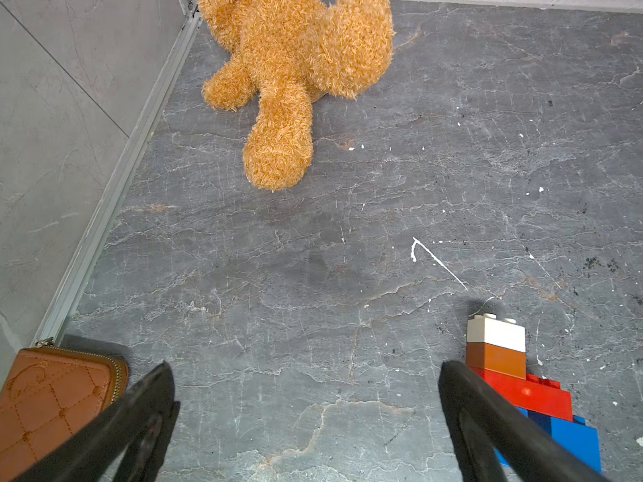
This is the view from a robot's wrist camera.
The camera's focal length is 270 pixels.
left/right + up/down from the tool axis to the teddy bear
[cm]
0.3 left, 11.6 up
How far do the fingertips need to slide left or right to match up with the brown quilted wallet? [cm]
21.5 left
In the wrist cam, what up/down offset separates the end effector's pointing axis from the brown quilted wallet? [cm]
13.1 down
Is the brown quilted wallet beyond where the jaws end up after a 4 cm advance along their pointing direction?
Yes.
